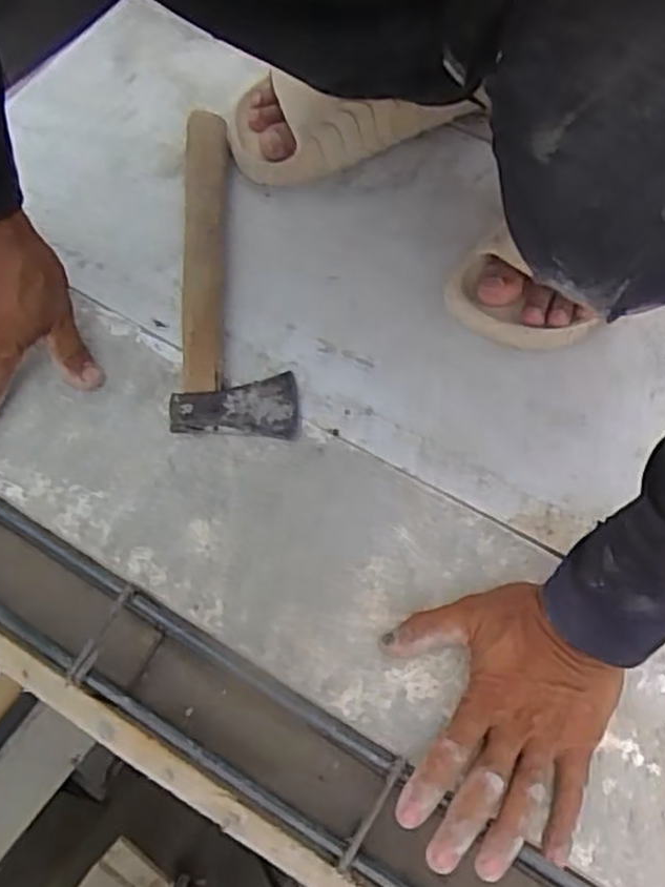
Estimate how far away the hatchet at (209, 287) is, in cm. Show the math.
Edges: (215, 113), (199, 433)
Physical span ≈ 26.4 cm
Span in the image = sqrt((215 - 199)^2 + (433 - 113)^2) = 320 px
Focal length ≈ 780 px
Distance from the camera = focal length * physical span / span in the image = 780 * 26.4 / 320 = 64.3 cm
